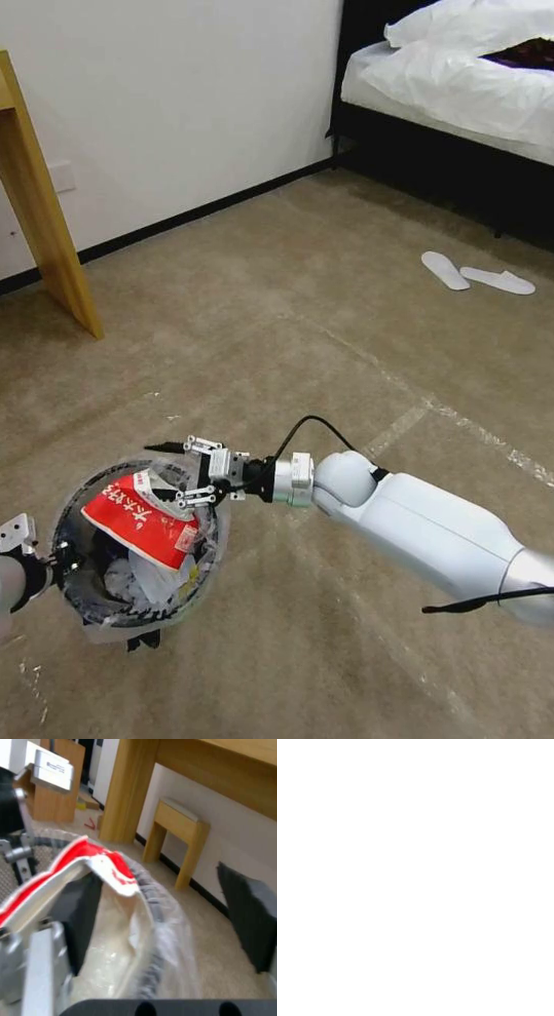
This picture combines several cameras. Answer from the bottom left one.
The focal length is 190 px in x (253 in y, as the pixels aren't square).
Checking: how far is the small wooden stool near x=176, y=820 from my camera right now (feet)?
4 feet
Checking: how far is the spot at pixel x=61, y=801 from my camera right now (feet)?
5 feet
Checking: how far is the spot at pixel x=150, y=773 from my camera right now (feet)?
5 feet
